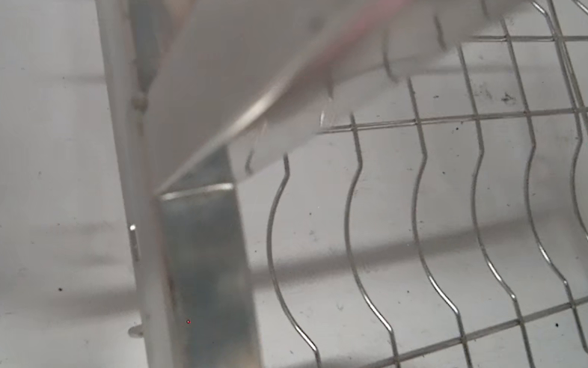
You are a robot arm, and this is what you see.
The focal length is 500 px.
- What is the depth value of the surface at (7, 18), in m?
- Around 0.196m.
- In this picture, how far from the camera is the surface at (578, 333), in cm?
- About 32.4cm.
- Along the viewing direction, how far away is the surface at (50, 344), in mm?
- Close to 178mm.
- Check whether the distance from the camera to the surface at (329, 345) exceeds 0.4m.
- no
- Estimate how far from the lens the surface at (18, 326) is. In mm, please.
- Roughly 174mm from the viewpoint.
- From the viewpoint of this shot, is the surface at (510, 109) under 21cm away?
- no
